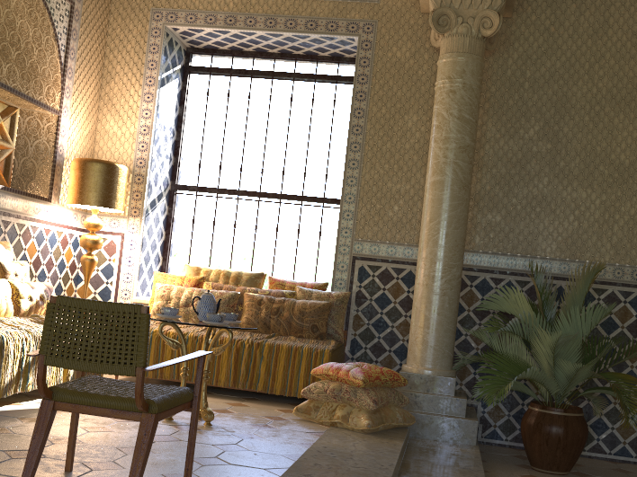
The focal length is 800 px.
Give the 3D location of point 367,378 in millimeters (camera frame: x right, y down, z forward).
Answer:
(515, 1473, 8292)

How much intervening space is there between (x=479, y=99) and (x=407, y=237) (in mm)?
2052

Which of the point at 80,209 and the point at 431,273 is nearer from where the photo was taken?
the point at 431,273

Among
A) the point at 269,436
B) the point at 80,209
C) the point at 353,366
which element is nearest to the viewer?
the point at 269,436

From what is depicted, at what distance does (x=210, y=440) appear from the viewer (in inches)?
271

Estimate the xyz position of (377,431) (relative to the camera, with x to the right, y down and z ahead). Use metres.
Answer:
(0.62, 2.04, 8.32)

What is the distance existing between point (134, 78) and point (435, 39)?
4329 mm

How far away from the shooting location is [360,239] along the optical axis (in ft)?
35.7

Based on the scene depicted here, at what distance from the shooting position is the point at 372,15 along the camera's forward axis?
11.1m

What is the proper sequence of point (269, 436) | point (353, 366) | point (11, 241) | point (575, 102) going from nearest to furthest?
1. point (269, 436)
2. point (353, 366)
3. point (11, 241)
4. point (575, 102)

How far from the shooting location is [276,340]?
9897 mm

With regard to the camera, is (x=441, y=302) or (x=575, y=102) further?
(x=575, y=102)

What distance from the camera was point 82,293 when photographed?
11.5m

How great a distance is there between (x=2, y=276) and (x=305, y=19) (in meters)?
5.41

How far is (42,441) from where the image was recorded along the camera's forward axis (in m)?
4.70

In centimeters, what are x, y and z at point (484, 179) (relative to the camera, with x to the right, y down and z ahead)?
(222, -79, 1068)

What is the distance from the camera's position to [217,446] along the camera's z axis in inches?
264

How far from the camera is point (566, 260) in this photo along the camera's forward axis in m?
10.4

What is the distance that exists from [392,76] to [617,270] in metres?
3.96

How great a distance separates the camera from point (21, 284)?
8652 millimetres

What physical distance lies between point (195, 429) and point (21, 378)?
3.08 metres

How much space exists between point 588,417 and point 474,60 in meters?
4.80

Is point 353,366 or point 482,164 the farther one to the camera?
point 482,164
